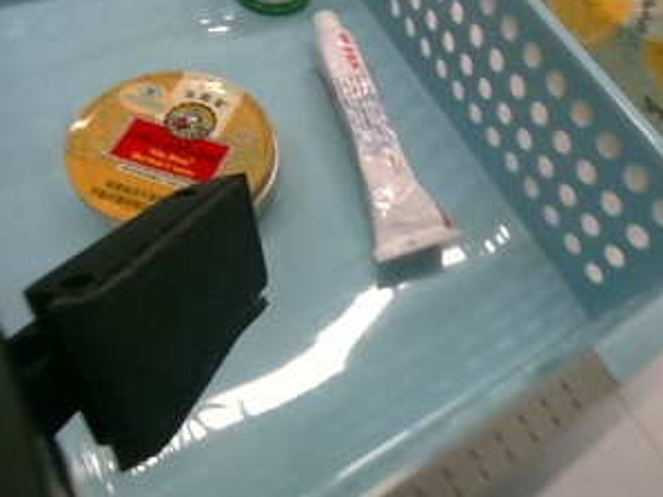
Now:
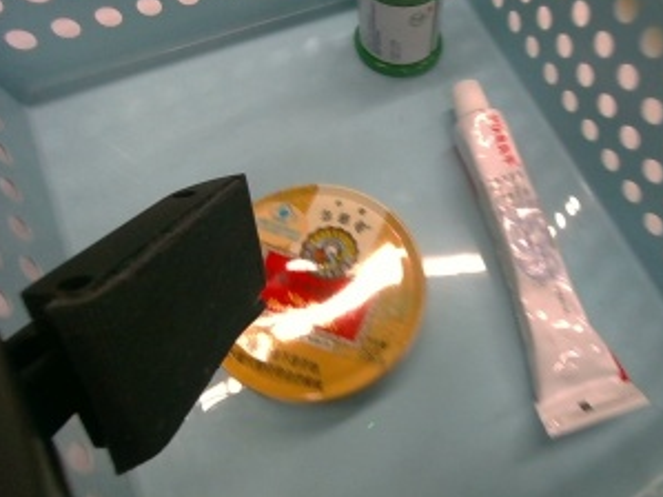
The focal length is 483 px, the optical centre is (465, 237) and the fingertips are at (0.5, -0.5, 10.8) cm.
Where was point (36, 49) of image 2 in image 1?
out of view
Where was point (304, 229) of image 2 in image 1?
[169, 103]
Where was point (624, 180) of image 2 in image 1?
[452, 82]
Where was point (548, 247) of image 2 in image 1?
[385, 127]
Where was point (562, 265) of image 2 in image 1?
[395, 139]
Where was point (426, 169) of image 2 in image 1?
[291, 81]
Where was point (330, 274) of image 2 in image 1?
[190, 136]
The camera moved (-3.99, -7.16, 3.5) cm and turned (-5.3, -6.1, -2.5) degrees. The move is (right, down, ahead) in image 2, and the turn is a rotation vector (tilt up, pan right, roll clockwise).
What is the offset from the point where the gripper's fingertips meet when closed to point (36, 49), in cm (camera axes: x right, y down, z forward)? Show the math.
In image 1: out of view, so can't triangulate
Depth by eye: about 17.7 cm
Right of the camera: about -15.9 cm
Down from the camera: about -6.9 cm
From the fingertips = (right, down, depth) - fingertips = (-15.9, -6.9, 17.7) - (0.5, -0.5, 10.8) = (-16.4, -6.4, 6.9) cm
Is that point where the fingertips would close? no
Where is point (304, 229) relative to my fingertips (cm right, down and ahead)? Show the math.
In image 1: (169, 103)
Lens distortion: small
Corrected for the turn = (169, 103) rotated by (5.3, 6.1, 2.5) degrees = (235, 51)
Shift in y = 51 - 229 = -178 px
Pixels from centre = 51 - 237 = -186 px
Depth = (focal length * move down - pixels from centre * move ahead) / shift = (483 * (-7.16) - (-186) * 3.5) / (-178) = (-3458.28 - (-651)) / (-178) = -2807.28 / (-178) = 15.8 cm
Right of the camera = (x - centre x) * depth / focal length = (304 - 465) * 15.8 / 483 = -5.3 cm
Down from the camera = (y - centre y) * depth / focal length = (229 - 237) * 15.8 / 483 = -0.3 cm
From the fingertips = (right, down, depth) - fingertips = (-5.3, -0.3, 15.8) - (0.5, -0.5, 10.8) = (-5.8, 0.2, 5.0) cm
Is that point where the fingertips would close? no
